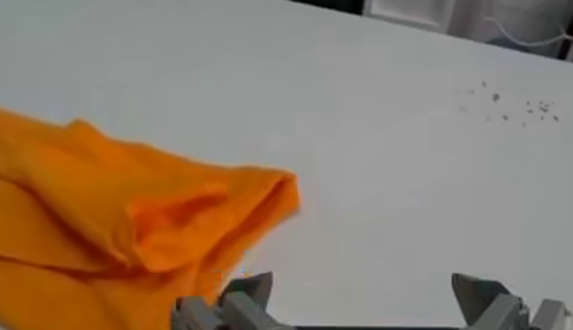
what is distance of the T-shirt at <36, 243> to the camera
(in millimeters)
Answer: 331
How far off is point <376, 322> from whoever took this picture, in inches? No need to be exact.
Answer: 12
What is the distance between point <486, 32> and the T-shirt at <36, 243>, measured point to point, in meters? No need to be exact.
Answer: 1.83
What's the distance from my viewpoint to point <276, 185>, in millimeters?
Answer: 374
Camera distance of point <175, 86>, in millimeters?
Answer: 500
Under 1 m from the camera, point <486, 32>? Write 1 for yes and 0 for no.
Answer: 0
